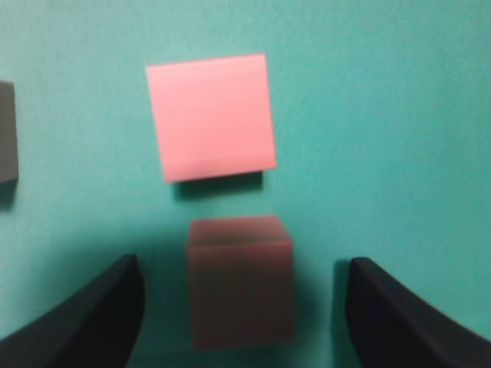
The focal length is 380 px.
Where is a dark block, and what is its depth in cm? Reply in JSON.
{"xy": [6, 141], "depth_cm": 11.4}
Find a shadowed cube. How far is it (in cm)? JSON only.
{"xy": [242, 280], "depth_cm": 10.3}
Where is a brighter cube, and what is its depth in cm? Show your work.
Pixel: (211, 116)
Edges: (205, 59), (219, 176)
Size in the image = √((219 - 205)² + (176 - 59)²) = 118 px
Actual size ≈ 3.0 cm
Distance = focal length · actual size / size in the image = 380 · 3.0 / 118 = 9.7 cm
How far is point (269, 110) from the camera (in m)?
0.10
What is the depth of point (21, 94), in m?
0.12
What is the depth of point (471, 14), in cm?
13.0
